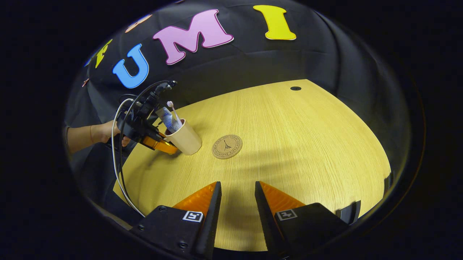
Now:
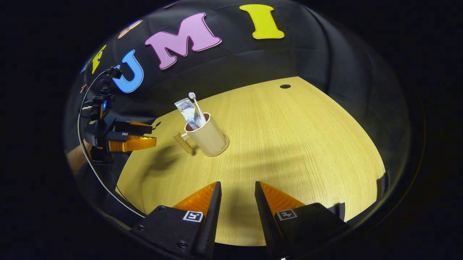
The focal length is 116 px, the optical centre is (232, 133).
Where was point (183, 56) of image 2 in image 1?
[193, 52]
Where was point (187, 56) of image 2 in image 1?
[197, 52]
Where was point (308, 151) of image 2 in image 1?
[326, 153]
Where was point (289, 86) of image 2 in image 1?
[299, 88]
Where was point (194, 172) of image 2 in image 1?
[203, 175]
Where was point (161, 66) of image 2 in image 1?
[168, 61]
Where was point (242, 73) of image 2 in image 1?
[252, 73]
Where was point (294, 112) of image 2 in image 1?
[309, 114]
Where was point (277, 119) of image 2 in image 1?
[292, 120]
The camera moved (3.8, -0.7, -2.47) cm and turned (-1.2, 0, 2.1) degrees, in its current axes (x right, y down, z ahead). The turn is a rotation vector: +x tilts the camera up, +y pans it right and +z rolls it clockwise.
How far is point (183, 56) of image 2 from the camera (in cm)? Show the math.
Match in image 1: (193, 52)
Lens distortion: too large to triangulate
Estimated depth ≈ 42.9 cm
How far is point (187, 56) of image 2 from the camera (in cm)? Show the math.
Match in image 1: (197, 52)
Lens distortion: too large to triangulate
Estimated depth ≈ 43.1 cm
